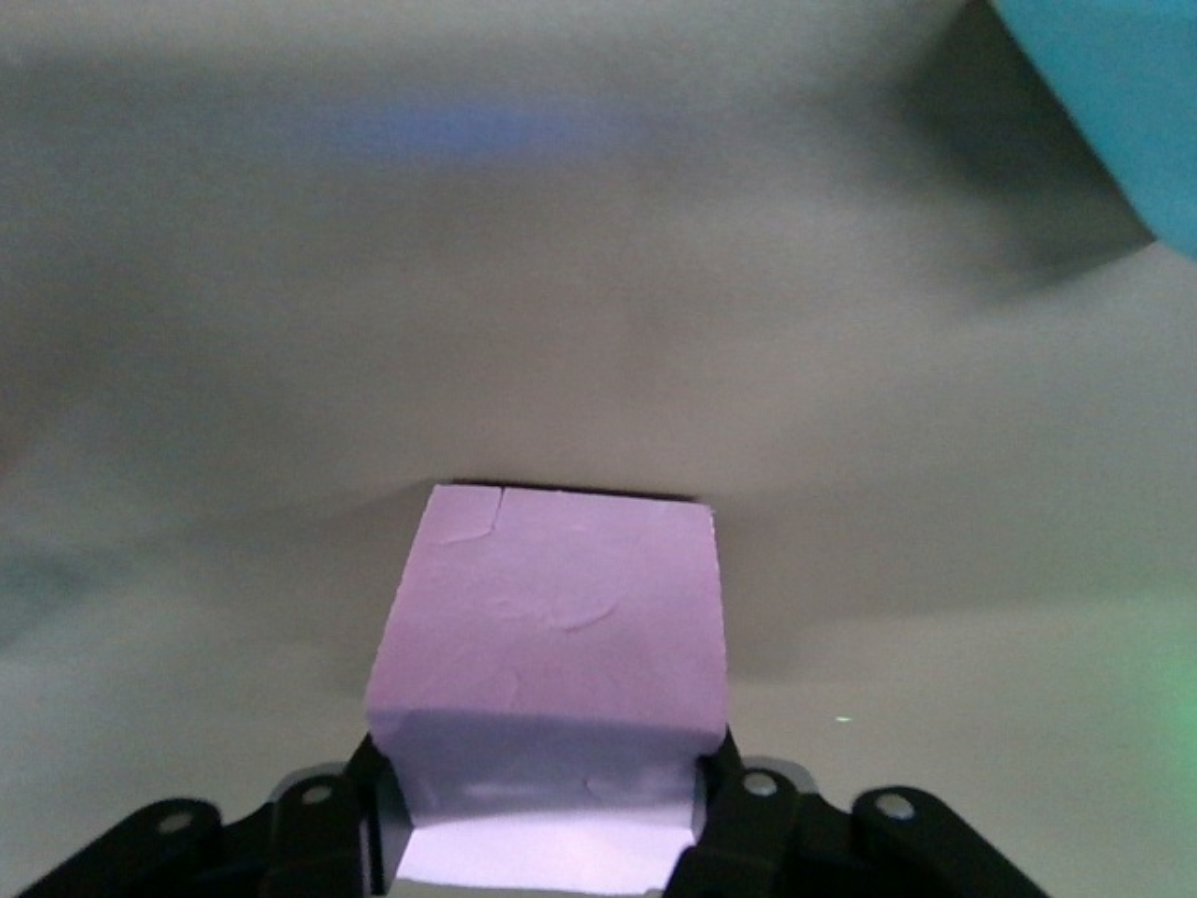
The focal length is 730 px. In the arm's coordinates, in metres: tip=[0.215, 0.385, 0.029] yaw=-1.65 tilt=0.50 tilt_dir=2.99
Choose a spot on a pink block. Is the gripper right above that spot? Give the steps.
Pink block: pixel (554, 627)
Going straight down, the gripper lands at: (555, 715)
Offset right in the picture ≈ 0.003 m
Offset up in the picture ≈ 0.043 m
Picture right, in the arm's axes = (cos(yaw), sin(yaw)) = (cos(-1.65), sin(-1.65)) = (-0.079, -0.997)
Picture up, in the arm's axes = (-sin(yaw), cos(yaw)) = (0.997, -0.079)
Move = offset right * picture right + offset up * picture up = 0.003 * (-0.079, -0.997) + 0.043 * (0.997, -0.079) = (0.043, -0.006) m
Target = tip + move = (0.215, 0.385) + (0.043, -0.006) = (0.258, 0.379) m
Length of the move = sqrt(0.043^2 + (-0.006)^2) = 0.043 m
Lined up (within 0.02 m)? 0.043 >= 0.02, so no
